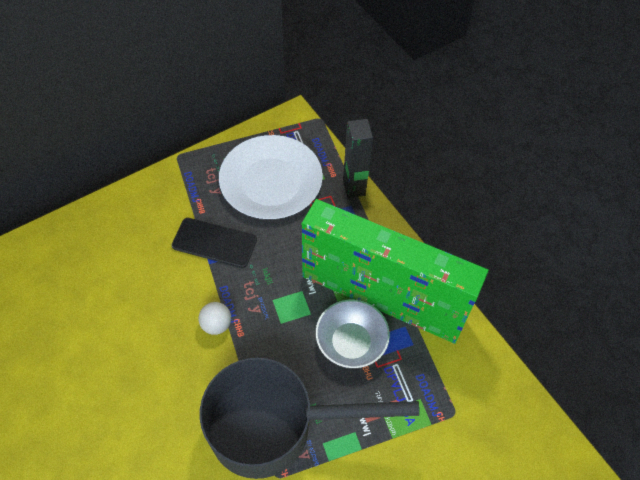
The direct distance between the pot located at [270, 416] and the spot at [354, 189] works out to 0.47 metres.
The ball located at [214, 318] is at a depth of 1.19 metres.
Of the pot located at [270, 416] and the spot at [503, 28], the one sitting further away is the spot at [503, 28].
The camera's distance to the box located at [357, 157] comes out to 1.28 metres.
